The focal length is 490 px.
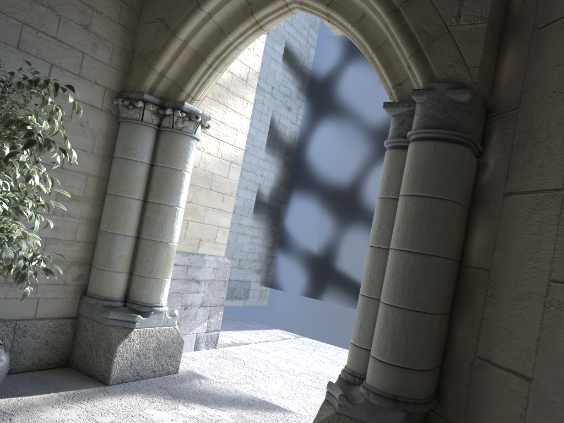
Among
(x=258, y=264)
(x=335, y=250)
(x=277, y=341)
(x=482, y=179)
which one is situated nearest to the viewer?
(x=482, y=179)

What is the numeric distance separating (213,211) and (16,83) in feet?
6.61

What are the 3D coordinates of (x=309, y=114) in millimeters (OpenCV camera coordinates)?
(260, -1114, 4553)

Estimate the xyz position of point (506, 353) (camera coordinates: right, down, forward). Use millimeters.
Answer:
(836, 444, 1813)

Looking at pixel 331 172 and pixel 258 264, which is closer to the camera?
pixel 331 172

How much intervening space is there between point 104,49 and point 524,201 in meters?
2.46

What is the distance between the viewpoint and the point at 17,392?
97.5 inches

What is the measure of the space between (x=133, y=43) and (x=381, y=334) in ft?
7.76

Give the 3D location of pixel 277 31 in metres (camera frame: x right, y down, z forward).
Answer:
(-0.07, -3.15, 7.57)

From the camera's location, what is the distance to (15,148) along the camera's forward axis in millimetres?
1930

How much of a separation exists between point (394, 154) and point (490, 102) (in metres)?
0.46

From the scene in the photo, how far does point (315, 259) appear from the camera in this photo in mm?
4347

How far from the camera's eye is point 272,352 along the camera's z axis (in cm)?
448

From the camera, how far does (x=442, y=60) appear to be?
6.70 ft

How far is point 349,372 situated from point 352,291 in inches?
75.1

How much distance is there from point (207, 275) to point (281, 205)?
1059mm

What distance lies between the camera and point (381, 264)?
2214 mm

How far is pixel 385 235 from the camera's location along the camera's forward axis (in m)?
2.22

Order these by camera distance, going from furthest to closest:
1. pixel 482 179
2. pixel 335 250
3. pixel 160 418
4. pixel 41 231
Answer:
pixel 335 250 → pixel 41 231 → pixel 160 418 → pixel 482 179

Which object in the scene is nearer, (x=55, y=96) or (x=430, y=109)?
(x=430, y=109)

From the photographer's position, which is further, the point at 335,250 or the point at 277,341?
the point at 277,341

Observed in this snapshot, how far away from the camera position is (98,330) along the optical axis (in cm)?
290

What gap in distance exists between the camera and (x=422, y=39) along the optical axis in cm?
210
